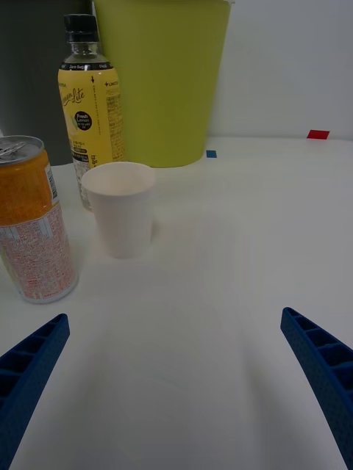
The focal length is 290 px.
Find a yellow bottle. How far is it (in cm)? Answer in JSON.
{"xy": [91, 110], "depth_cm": 29.7}
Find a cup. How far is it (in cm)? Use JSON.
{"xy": [121, 210], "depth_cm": 25.5}
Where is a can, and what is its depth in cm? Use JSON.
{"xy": [33, 228], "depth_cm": 20.5}
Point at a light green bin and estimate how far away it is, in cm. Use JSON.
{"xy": [161, 89], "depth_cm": 41.2}
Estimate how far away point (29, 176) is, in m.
0.187
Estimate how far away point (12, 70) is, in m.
0.394
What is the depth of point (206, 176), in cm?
46.5
